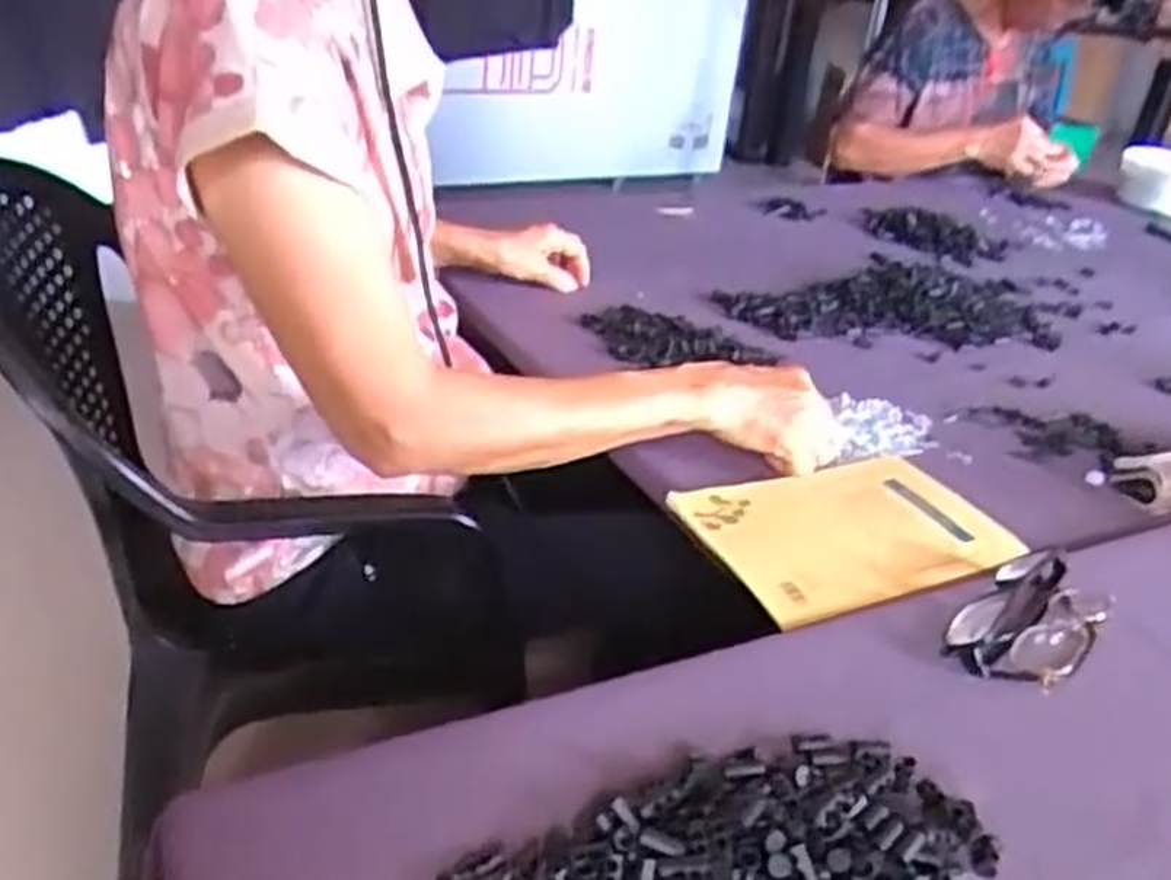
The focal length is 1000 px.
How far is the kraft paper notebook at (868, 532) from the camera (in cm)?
68.2
